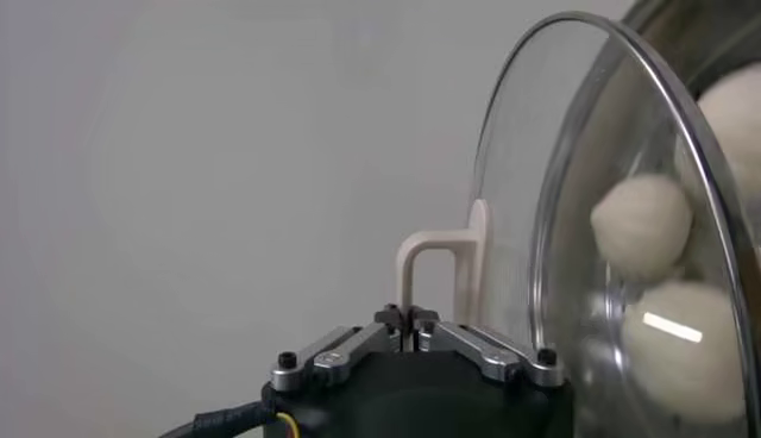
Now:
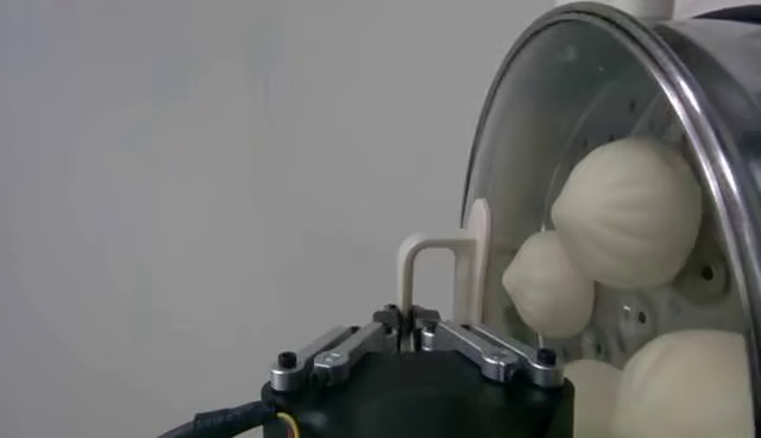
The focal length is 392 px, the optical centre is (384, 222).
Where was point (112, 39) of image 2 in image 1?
out of view
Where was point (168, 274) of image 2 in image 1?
[230, 202]
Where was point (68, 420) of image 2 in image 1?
[112, 331]
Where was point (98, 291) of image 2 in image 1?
[161, 209]
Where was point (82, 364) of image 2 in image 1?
[134, 279]
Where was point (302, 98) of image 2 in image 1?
[388, 49]
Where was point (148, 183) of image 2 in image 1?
[227, 112]
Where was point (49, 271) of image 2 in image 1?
[119, 184]
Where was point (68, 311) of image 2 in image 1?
[130, 225]
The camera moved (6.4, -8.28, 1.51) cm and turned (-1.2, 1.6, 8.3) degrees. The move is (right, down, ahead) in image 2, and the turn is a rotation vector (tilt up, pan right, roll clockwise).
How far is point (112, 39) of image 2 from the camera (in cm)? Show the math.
Same point in image 1: out of view, so can't triangulate
Estimated depth ~ 50.5 cm
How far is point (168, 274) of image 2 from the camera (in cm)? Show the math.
Same point in image 1: (230, 202)
Lens distortion: small
With the camera's turn undone = (230, 202) rotated by (1.2, -1.6, -8.3) degrees = (215, 217)
Disparity in y = 217 - 274 = -57 px
Pixels from centre = 217 - 222 = -5 px
Depth = (focal length * move down - pixels from centre * move ahead) / disparity = (392 * (-8.28) - (-5) * 1.51) / (-57) = (-3245.76 - (-7.55)) / (-57) = -3238.21 / (-57) = 56.8 cm
